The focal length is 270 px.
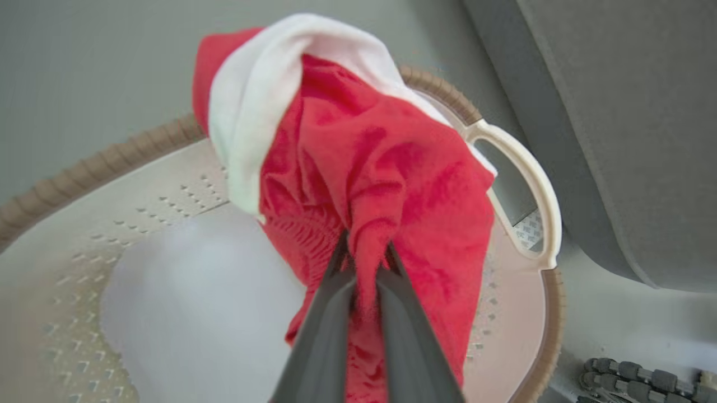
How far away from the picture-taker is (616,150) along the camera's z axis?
0.260 m

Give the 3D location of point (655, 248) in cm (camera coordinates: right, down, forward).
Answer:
(31.2, 3.8, 27.2)

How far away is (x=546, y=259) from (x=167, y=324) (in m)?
0.278

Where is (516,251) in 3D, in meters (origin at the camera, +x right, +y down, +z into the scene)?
(0.112, 0.027, 0.192)

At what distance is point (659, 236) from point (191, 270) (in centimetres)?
44.3

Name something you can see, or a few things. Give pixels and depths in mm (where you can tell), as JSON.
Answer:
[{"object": "basket", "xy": [112, 161], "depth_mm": 120}, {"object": "red clothing", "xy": [392, 168]}]

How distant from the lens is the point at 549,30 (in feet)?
0.856

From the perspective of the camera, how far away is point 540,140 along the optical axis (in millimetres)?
326

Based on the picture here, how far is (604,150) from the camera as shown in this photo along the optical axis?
26.9 cm

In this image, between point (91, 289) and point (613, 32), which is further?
point (613, 32)

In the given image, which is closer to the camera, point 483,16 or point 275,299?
point 275,299

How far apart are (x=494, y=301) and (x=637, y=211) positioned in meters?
0.202

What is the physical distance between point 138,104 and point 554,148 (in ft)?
1.447

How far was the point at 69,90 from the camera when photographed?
0.742 feet

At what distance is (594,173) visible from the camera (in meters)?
0.286

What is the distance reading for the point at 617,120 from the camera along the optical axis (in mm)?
249

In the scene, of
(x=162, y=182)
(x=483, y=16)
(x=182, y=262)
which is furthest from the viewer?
(x=483, y=16)

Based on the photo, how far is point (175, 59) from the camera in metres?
0.263
